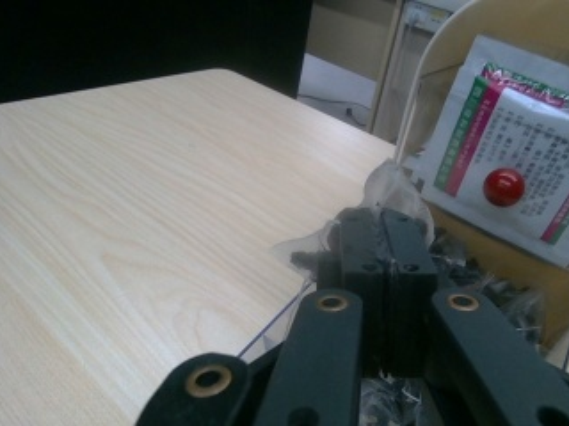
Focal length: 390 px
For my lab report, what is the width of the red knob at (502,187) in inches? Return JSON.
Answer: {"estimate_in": 0.6}
